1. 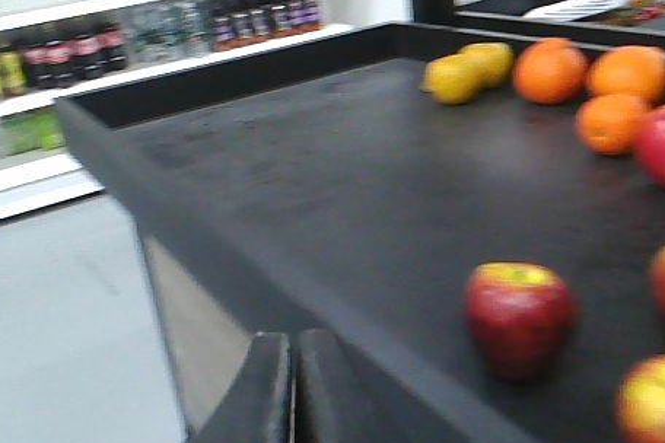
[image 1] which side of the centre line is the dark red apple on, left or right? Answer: right
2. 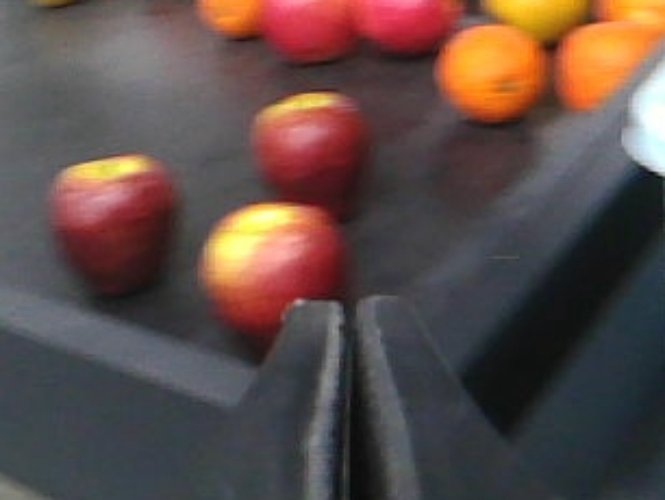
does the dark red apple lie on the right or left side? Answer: left
